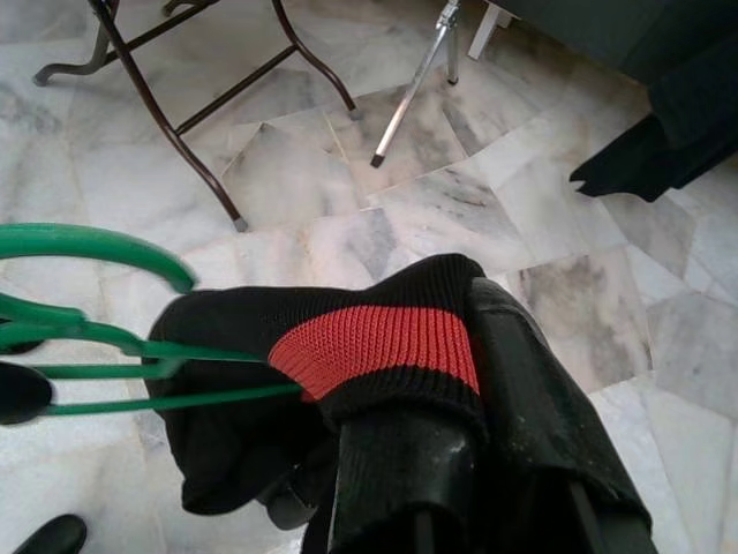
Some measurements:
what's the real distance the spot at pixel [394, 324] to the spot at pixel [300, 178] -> 101.3 centimeters.
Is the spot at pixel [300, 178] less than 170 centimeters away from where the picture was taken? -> Yes.
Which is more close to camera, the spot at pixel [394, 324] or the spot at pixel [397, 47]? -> The spot at pixel [394, 324].
